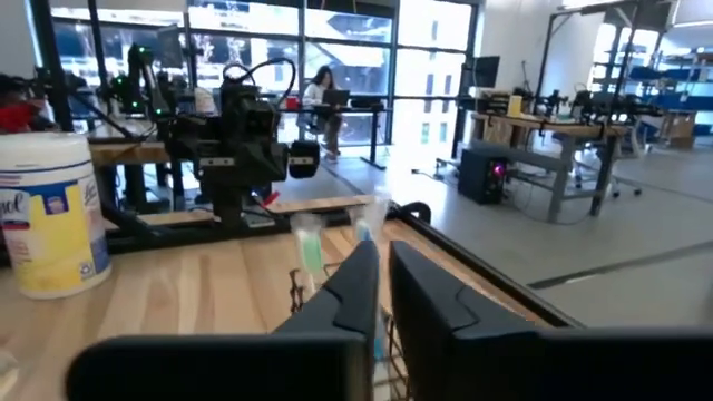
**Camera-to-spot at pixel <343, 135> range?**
Approx. 4.67 meters.

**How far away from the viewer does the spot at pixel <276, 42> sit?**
Approx. 4.28 meters.

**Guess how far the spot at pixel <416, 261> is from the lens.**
Approx. 0.09 meters.

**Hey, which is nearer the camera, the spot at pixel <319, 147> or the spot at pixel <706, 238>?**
The spot at pixel <319, 147>.

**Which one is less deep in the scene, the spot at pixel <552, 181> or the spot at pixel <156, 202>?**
The spot at pixel <156, 202>.

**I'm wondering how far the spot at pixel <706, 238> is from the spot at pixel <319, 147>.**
Approx. 3.68 meters.

